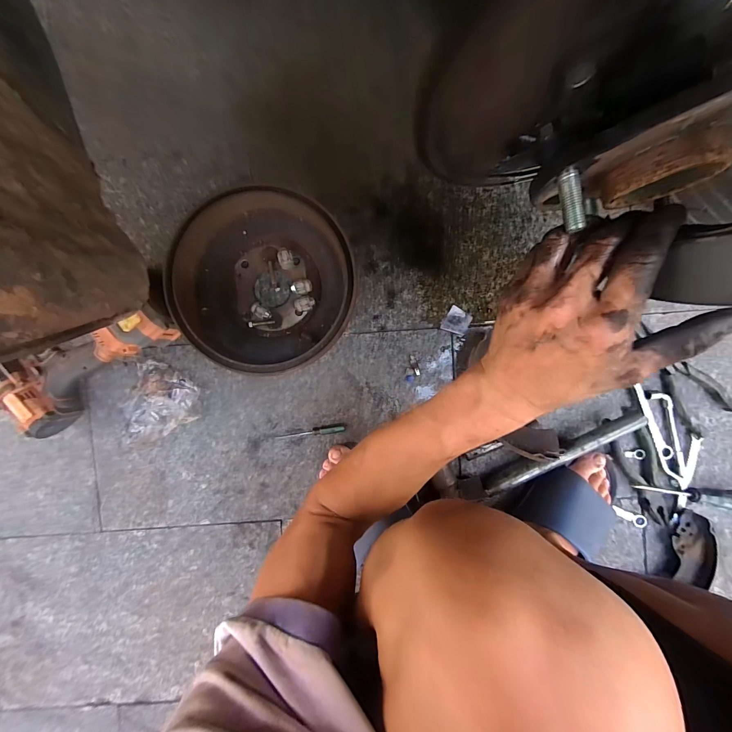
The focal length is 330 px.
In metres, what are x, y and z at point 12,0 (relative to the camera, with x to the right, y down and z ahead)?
(-0.213, -0.221, 0.197)

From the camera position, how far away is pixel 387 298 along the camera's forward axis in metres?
0.532

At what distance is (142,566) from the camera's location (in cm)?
53.9

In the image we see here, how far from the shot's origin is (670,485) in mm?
534

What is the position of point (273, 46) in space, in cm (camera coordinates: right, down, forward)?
(-14.1, -48.9, 49.9)

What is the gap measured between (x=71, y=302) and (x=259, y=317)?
1.052ft

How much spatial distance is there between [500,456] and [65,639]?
77.7 centimetres

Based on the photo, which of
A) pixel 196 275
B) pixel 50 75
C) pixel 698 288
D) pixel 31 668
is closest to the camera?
pixel 698 288

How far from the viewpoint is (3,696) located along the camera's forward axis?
0.536 meters

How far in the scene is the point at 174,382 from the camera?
510 millimetres

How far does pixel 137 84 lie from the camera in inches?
20.05

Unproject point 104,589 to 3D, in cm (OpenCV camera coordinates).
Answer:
(-43.1, 36.8, 53.6)

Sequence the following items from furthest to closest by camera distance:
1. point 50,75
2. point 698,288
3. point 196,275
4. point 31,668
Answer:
1. point 31,668
2. point 196,275
3. point 50,75
4. point 698,288

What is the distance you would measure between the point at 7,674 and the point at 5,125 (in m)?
0.835

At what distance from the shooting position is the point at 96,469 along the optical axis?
0.533 meters

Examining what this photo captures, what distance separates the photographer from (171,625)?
0.550m

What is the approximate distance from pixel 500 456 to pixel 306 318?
1.279 feet

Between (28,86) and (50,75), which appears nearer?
(28,86)

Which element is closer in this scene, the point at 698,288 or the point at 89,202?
the point at 698,288

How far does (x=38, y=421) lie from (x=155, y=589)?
0.323m

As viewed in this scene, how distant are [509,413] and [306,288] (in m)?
0.363

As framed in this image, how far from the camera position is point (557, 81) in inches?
7.25
